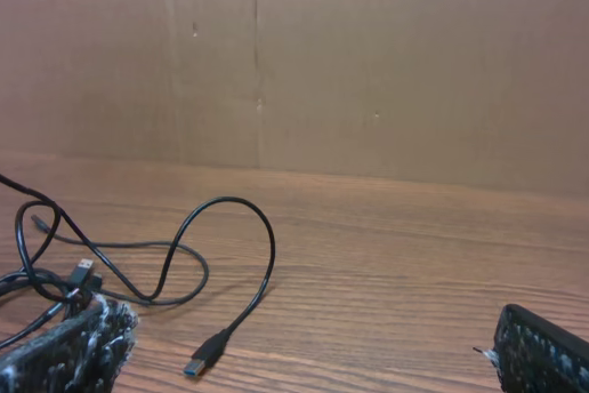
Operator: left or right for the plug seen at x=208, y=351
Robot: left
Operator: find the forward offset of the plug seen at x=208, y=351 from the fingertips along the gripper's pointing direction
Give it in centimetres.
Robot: about 14.5 centimetres
